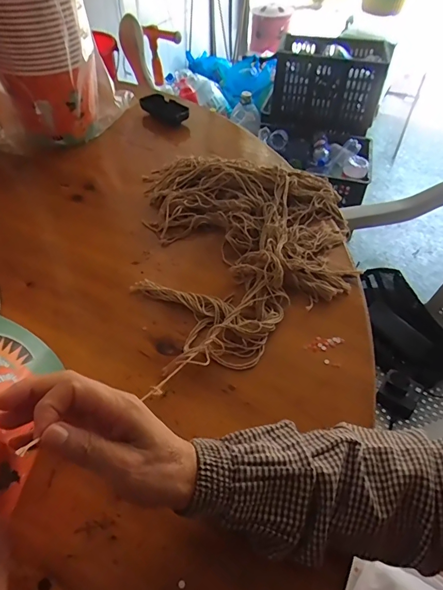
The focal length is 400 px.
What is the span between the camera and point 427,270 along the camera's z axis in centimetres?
160.6

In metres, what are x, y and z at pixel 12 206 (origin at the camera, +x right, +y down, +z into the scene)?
(-0.323, -0.137, 0.618)

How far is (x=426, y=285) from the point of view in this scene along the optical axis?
1555 mm

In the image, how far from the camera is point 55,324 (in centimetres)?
46.7

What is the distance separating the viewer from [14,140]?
69.1 centimetres

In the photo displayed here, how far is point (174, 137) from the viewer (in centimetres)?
78.3

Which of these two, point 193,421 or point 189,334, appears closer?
point 193,421

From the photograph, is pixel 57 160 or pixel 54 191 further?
pixel 57 160

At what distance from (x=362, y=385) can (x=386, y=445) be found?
104 millimetres

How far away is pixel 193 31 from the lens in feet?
7.793

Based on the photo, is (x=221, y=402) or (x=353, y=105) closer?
(x=221, y=402)

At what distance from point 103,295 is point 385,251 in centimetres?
141.0

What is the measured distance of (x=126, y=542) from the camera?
32.6 centimetres

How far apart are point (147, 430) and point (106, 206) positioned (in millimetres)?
434

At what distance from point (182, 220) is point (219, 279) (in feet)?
0.396

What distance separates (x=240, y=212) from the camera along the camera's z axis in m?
0.563

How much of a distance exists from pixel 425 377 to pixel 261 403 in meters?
0.589

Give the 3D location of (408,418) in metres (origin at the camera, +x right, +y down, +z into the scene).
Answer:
(0.361, 0.239, 0.773)

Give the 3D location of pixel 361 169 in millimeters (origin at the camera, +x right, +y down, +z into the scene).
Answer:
(505, -451, 1442)

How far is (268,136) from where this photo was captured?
1591mm

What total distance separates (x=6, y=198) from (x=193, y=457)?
0.548 meters

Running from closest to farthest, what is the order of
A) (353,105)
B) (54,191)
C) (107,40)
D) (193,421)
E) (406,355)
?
(193,421) → (54,191) → (406,355) → (107,40) → (353,105)

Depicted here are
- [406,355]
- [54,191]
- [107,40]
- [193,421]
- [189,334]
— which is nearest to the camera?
[193,421]
